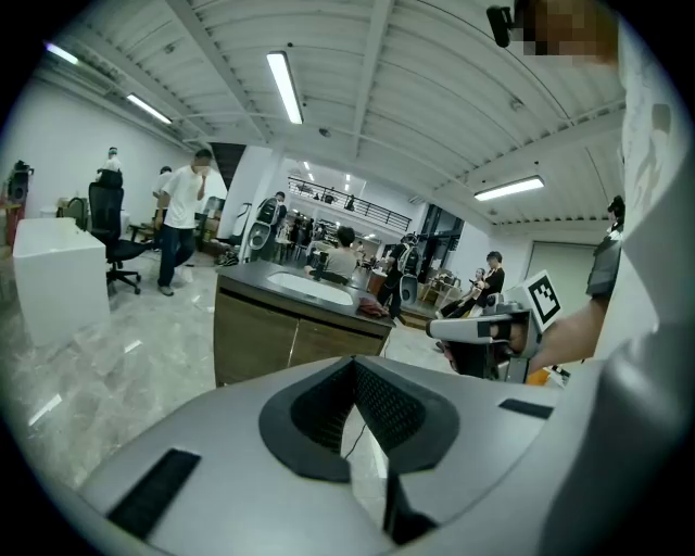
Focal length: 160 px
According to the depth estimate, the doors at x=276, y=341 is 0.7 metres from the camera.
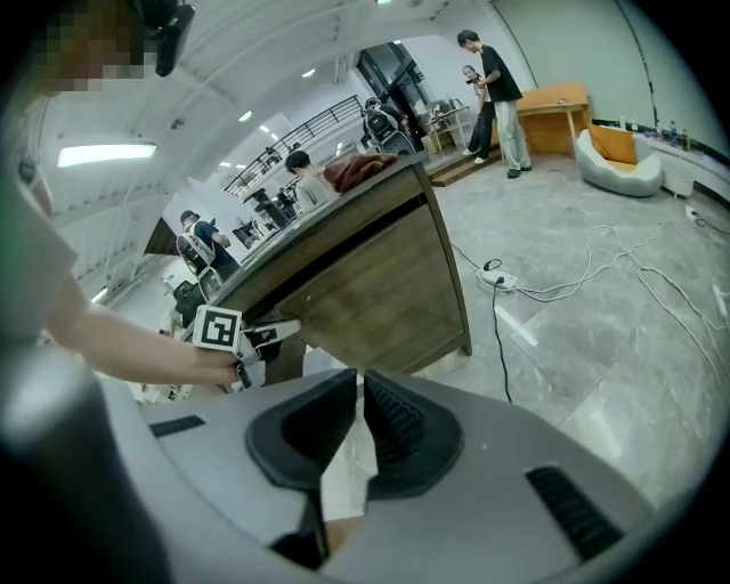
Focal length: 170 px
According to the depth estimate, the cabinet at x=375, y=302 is 0.4 metres from the camera.
